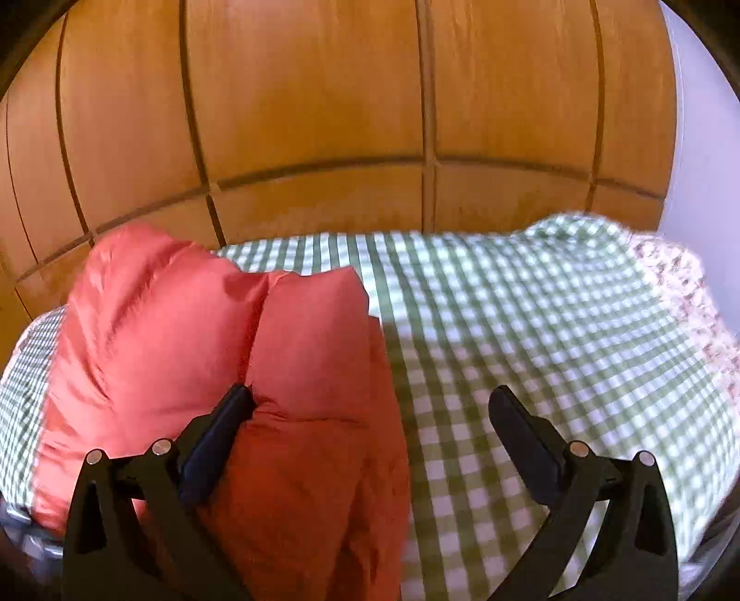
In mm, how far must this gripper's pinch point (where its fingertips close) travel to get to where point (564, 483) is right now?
94

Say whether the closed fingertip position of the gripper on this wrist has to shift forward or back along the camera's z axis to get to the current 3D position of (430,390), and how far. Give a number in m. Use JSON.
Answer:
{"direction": "forward", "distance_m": 0.131}

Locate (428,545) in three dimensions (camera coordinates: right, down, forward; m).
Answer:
(0.046, 0.179, 0.153)

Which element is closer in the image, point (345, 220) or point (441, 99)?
point (441, 99)

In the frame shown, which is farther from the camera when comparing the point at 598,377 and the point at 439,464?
the point at 598,377

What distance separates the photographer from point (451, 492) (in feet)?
0.60

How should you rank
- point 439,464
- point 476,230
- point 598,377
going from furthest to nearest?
point 476,230, point 598,377, point 439,464

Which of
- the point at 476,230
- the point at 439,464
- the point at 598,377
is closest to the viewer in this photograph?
the point at 439,464

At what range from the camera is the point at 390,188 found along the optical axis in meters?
0.44

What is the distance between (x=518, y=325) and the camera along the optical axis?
0.32 metres

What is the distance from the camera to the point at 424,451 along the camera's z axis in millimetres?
213

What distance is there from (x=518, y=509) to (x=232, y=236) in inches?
22.43

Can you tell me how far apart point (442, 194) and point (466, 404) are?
35.4 cm

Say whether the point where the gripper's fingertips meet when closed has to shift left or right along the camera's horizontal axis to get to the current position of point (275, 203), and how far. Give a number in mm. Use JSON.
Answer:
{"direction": "left", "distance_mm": 157}

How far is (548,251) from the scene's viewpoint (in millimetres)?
428

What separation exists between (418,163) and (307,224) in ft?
0.71

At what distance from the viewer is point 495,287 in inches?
14.43

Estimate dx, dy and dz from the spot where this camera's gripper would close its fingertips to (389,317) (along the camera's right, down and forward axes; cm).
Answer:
(2.4, -2.4, 20.5)

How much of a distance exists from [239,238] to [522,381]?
50.1 centimetres

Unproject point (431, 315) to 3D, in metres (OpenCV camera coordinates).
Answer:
(0.076, 0.010, 0.335)

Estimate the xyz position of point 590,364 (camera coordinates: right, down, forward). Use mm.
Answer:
(276, 71, 267)

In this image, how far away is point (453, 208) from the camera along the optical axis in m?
0.47

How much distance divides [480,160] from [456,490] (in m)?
0.47

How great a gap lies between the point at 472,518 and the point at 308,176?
48.4cm

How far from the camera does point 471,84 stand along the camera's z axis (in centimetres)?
31.4

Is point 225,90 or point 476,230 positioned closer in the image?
point 225,90

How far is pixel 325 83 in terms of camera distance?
312 millimetres
